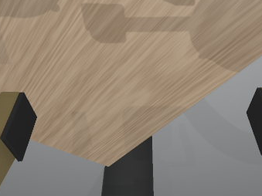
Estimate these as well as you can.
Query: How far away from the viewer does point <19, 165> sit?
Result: Approx. 171.9 cm.
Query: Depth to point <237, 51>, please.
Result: Approx. 19.7 cm.
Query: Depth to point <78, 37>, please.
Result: Approx. 19.4 cm.
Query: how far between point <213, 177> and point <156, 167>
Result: Approx. 42.3 cm.
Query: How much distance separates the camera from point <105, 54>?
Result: Approx. 20.4 cm.
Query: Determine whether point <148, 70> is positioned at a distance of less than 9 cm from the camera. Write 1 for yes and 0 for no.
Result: 0
